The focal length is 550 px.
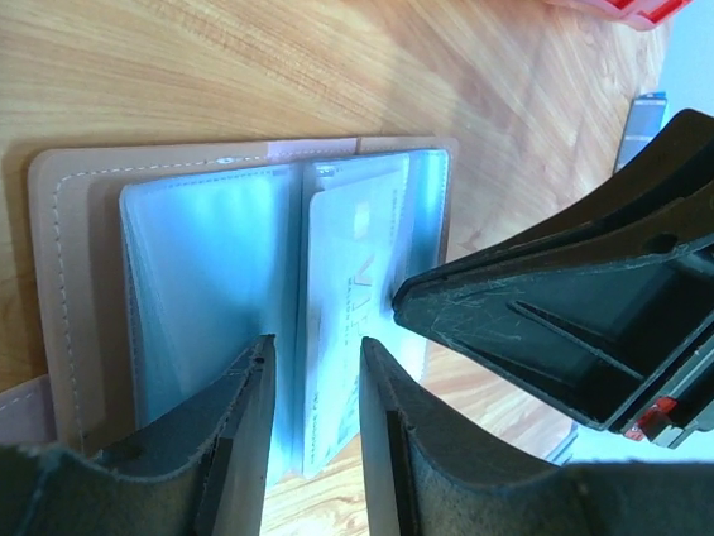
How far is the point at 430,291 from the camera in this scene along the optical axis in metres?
0.177

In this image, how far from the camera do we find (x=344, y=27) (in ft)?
0.514

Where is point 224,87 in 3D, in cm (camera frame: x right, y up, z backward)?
(-3.1, 4.1, -12.4)

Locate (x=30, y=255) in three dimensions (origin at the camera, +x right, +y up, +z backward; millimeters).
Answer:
(-58, 2, -94)

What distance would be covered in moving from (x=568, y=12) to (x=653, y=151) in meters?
0.179

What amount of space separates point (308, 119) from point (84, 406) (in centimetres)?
9.3

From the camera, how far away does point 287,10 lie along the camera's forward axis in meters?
0.136

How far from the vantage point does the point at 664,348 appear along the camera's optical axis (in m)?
0.173

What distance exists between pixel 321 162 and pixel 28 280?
0.077m

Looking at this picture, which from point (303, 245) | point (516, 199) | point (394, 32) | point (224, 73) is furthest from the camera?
point (516, 199)

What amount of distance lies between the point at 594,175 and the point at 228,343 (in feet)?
1.469

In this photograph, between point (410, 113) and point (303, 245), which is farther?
point (410, 113)

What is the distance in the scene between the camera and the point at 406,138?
0.650ft

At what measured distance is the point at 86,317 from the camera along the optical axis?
105 millimetres

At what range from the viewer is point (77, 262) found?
0.332ft

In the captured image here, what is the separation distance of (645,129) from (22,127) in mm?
598

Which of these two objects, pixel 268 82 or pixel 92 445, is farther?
pixel 268 82

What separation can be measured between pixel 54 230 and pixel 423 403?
7.4cm

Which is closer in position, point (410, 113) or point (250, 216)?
point (250, 216)

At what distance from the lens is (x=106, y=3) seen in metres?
0.097

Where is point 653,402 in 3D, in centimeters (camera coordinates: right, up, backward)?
(9.5, -4.3, -18.0)

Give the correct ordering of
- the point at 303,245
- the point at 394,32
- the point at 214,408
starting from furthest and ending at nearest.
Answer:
the point at 394,32 → the point at 303,245 → the point at 214,408

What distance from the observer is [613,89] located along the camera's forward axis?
19.18 inches
